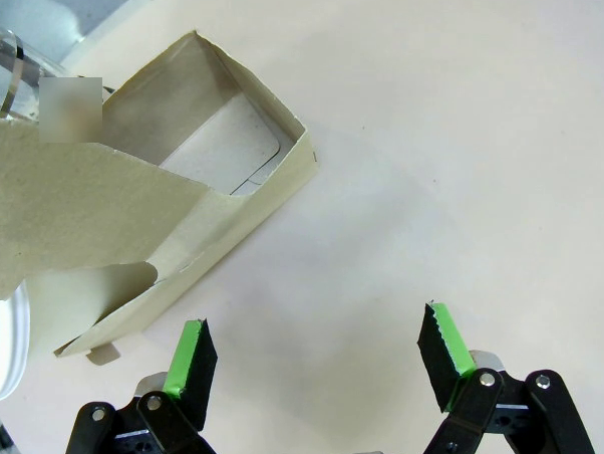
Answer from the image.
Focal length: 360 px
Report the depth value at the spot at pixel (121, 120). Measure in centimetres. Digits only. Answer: 20.0
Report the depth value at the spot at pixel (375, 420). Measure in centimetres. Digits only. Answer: 22.5
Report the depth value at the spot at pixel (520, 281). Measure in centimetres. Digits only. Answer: 22.1
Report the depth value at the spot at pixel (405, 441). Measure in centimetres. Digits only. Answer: 22.1
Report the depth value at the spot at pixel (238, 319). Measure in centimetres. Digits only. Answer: 24.1
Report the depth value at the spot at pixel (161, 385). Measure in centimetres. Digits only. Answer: 9.8
